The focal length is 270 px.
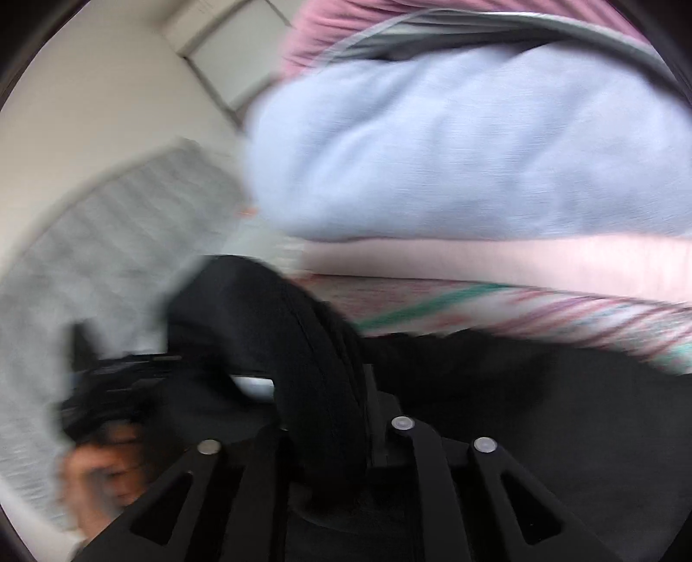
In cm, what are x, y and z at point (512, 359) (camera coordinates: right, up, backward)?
(11.3, -3.9, -15.4)

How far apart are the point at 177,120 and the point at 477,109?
1978mm

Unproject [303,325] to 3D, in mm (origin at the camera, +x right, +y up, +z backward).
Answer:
(-15, -8, -89)

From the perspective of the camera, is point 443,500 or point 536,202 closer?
point 443,500

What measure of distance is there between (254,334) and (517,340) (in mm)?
172

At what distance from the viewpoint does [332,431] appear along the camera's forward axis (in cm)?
7.3

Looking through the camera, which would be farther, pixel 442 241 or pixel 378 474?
pixel 442 241

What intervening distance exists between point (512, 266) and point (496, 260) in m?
0.015

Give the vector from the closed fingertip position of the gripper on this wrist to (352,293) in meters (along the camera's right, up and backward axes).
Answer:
(0.004, 0.048, -0.195)

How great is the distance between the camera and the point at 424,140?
0.164 m

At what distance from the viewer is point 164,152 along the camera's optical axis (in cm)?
104.2

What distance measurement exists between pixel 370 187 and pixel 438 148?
0.219 feet

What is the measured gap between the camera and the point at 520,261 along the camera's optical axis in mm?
175

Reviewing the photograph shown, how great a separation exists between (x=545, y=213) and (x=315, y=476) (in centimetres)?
19.3

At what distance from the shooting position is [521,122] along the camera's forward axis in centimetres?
11.3

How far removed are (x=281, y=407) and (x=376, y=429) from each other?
0.104 ft

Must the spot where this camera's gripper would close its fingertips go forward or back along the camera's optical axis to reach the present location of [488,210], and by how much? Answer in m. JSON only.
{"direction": "forward", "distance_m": 0.032}

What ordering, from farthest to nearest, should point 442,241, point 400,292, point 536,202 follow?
1. point 400,292
2. point 442,241
3. point 536,202

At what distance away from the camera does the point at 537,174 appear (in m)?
0.122

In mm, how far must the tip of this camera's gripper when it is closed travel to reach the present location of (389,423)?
49

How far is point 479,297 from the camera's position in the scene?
217mm

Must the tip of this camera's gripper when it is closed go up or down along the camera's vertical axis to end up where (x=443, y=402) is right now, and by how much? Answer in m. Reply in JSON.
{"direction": "down", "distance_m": 0.028}

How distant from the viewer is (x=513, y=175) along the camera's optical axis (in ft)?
0.441

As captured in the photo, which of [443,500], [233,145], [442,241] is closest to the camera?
[443,500]

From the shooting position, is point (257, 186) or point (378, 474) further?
point (257, 186)

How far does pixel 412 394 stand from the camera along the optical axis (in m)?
0.164

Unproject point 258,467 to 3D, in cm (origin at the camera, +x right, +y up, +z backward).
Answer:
(-2.4, -4.5, -6.0)
